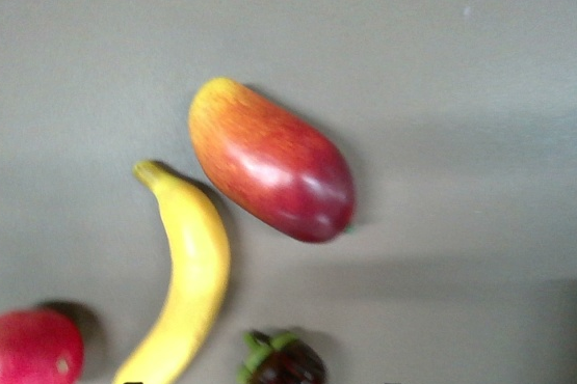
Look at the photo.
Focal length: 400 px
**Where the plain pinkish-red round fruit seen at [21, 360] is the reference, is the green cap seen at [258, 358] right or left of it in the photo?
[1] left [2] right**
2

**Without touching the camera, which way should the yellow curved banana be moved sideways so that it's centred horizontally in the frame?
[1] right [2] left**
1

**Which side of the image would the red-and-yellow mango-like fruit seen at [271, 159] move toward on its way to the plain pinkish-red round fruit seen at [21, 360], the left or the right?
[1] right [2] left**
2

